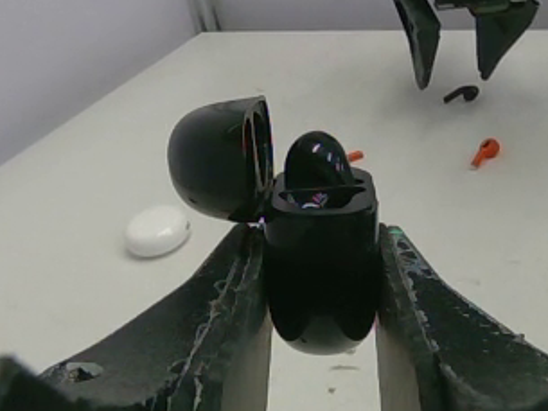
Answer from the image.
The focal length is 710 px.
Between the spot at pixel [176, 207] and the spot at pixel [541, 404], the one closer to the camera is the spot at pixel [541, 404].
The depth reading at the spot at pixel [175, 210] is 54 cm.
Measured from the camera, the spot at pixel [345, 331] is 13 cm away.
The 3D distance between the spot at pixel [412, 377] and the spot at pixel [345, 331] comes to 5 cm.
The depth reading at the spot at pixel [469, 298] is 41 cm.
